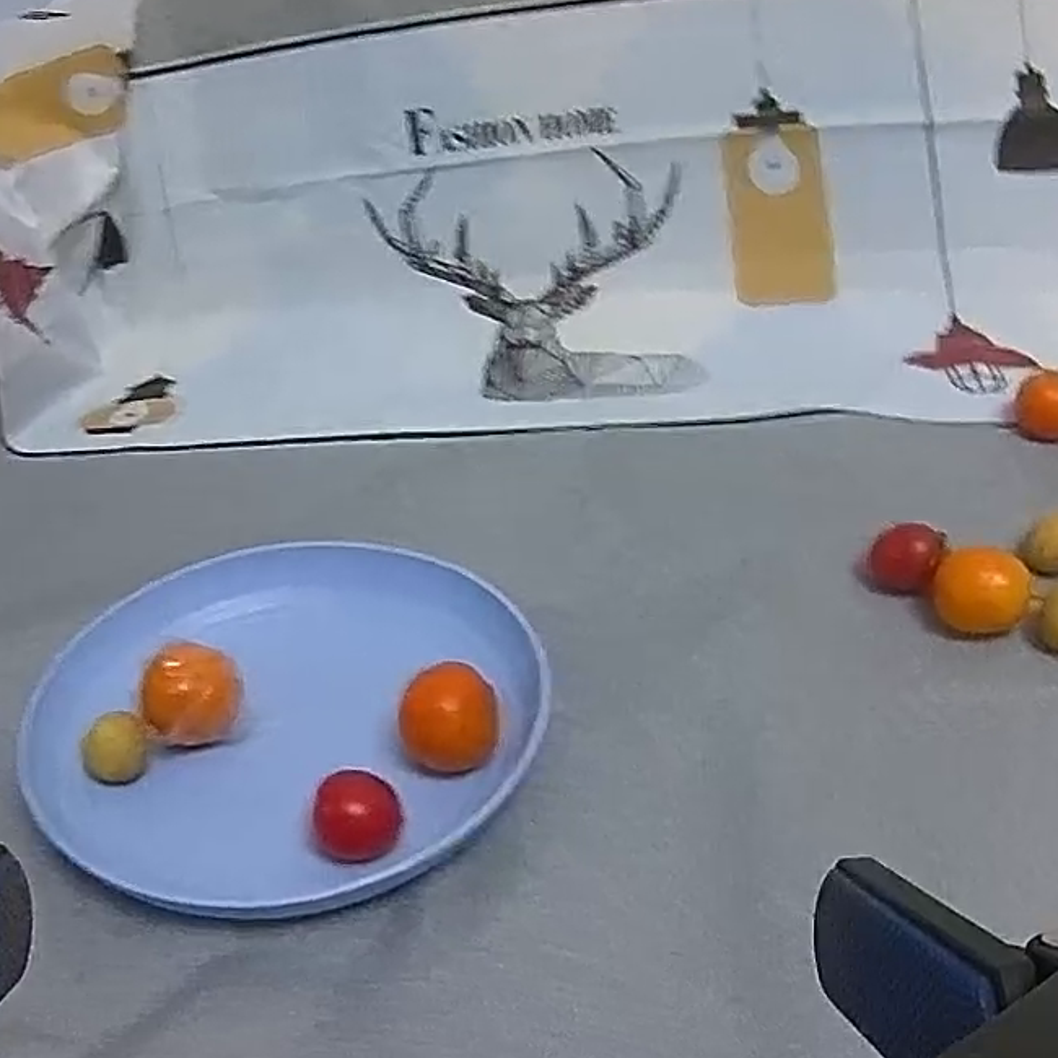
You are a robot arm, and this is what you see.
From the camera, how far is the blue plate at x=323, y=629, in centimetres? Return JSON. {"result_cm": 50.1}
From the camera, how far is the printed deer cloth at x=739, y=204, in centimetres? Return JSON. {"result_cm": 68.2}
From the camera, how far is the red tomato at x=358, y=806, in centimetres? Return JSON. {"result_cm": 39.6}
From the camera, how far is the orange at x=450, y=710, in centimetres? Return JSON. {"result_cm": 42.0}
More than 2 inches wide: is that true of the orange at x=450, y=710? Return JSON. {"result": false}
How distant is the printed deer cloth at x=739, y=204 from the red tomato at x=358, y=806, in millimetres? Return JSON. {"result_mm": 461}
